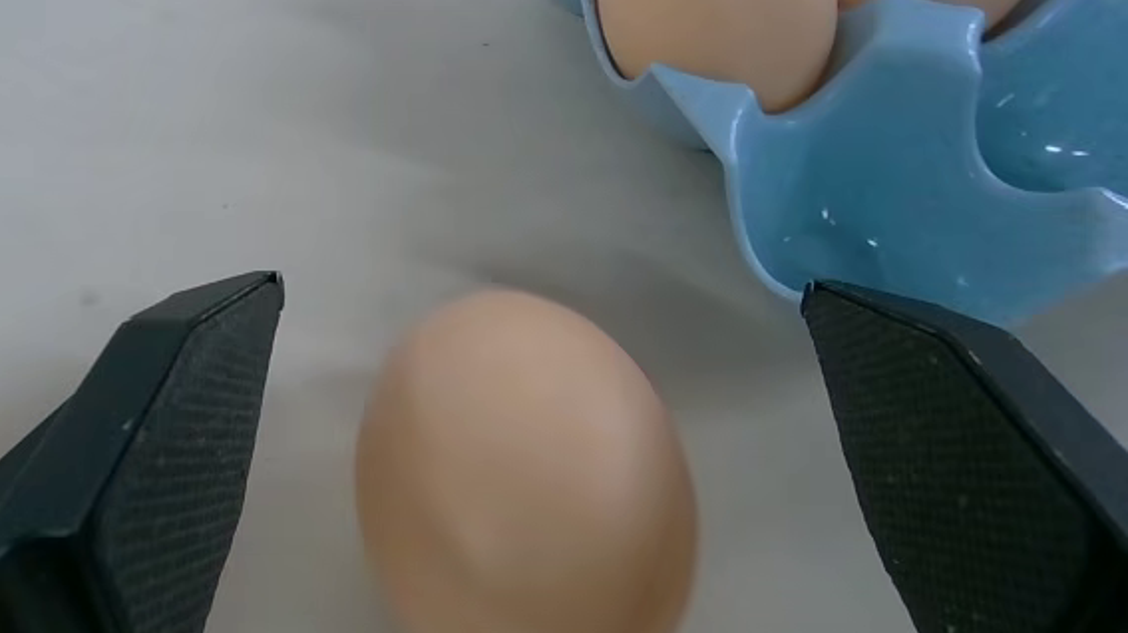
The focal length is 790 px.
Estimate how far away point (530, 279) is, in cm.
13.6
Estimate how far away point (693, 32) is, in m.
0.121
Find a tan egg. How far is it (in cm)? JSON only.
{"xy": [528, 520], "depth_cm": 7.8}
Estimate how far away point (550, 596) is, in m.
0.077
